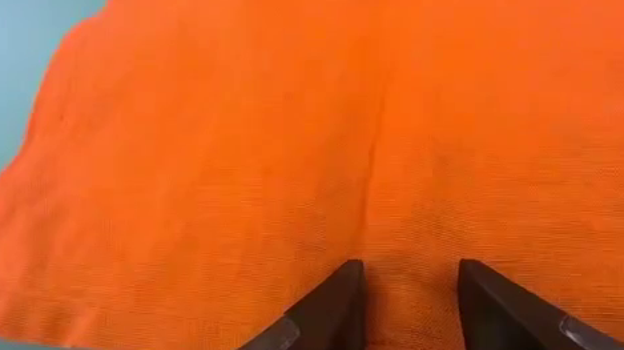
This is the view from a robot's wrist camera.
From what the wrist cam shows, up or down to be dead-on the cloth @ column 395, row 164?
Up.

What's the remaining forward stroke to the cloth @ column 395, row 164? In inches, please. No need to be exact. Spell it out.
One inch.

